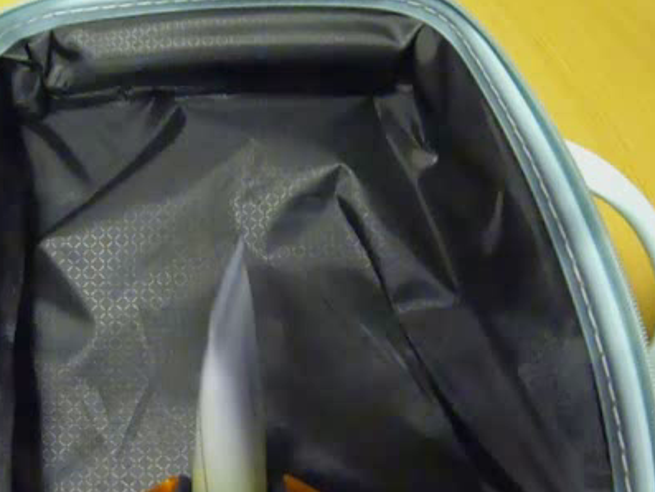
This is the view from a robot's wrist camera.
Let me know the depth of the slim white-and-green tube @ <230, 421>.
Looking through the camera, the slim white-and-green tube @ <230, 421> is about 12 cm away.
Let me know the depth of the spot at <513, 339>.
Looking through the camera, the spot at <513, 339> is about 18 cm away.
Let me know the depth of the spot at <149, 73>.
Looking through the camera, the spot at <149, 73> is about 23 cm away.
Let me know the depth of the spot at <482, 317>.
Looking through the camera, the spot at <482, 317> is about 20 cm away.
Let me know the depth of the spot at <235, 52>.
Looking through the camera, the spot at <235, 52> is about 23 cm away.
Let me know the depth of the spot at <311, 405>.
Looking through the camera, the spot at <311, 405> is about 18 cm away.
